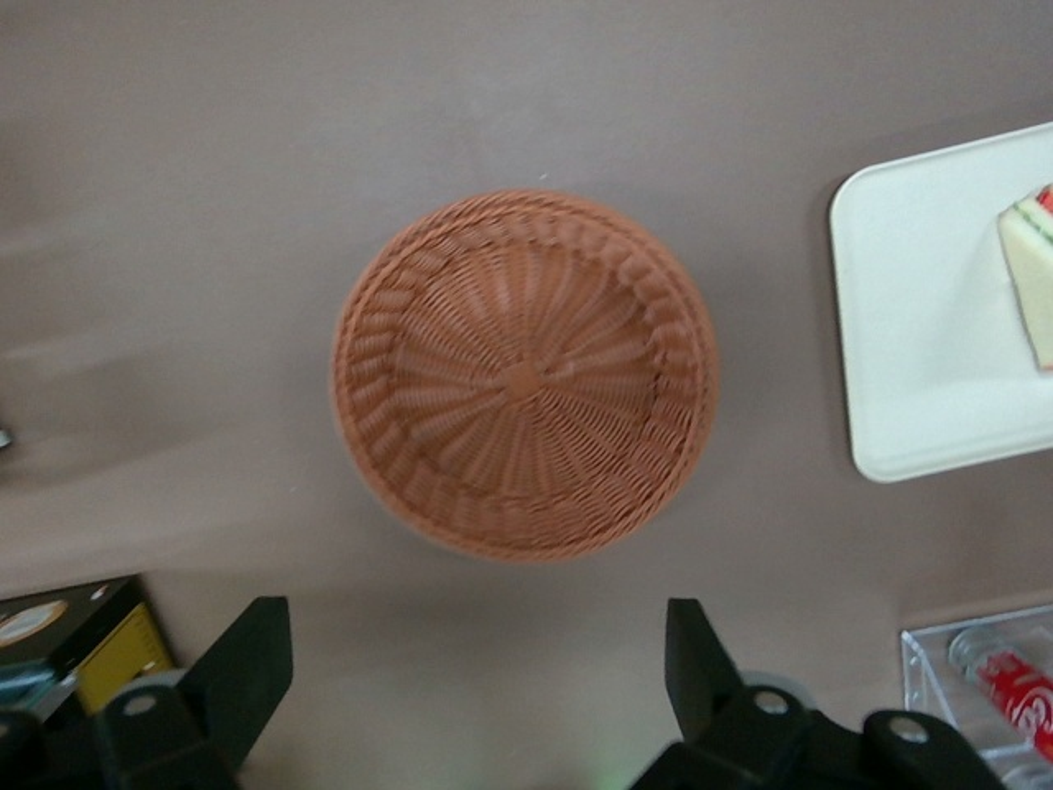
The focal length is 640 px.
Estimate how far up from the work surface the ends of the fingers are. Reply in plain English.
To bring its tips level with the work surface, the hand must descend 378 millimetres.
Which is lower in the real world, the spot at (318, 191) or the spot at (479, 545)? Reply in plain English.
Of the spot at (318, 191) and the spot at (479, 545), the spot at (318, 191) is lower.
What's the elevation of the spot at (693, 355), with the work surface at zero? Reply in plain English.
Relative to the work surface, the height of the spot at (693, 355) is 54 millimetres.
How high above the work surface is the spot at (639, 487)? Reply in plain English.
Relative to the work surface, the height of the spot at (639, 487) is 38 millimetres.
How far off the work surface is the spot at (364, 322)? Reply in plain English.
Measured up from the work surface, the spot at (364, 322) is at 48 millimetres.
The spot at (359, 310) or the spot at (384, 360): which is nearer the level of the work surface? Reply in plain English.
Of the spot at (359, 310) and the spot at (384, 360), the spot at (384, 360) is lower.
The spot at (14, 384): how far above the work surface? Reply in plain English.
Measured up from the work surface, the spot at (14, 384) is at 0 millimetres.
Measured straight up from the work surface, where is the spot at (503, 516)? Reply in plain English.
The spot at (503, 516) is 26 millimetres above the work surface.
